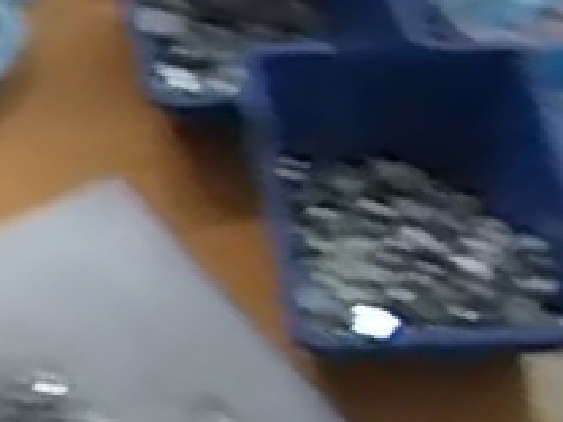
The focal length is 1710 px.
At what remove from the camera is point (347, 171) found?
67.6 centimetres

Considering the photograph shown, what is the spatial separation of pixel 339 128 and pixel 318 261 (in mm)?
78

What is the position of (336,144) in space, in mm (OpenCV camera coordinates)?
(22, -27, 696)

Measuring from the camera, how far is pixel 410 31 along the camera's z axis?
0.729m

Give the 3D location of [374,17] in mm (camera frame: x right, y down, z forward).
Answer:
(40, -84, 752)

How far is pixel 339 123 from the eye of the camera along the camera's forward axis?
2.289ft

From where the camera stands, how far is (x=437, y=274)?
64.8 cm

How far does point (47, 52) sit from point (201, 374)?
0.608ft

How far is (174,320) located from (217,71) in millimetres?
121

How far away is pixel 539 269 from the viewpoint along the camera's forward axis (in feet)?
2.161

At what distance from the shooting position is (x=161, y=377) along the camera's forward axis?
2.035 feet

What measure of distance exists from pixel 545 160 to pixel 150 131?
164mm

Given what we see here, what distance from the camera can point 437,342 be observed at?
61.5cm

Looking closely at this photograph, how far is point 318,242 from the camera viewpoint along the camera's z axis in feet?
2.125

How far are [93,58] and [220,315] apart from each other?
159 millimetres

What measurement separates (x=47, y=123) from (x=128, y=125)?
37mm

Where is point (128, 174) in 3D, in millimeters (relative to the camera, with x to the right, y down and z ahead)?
(-64, -15, 715)

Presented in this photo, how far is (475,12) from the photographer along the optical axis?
2.466 ft
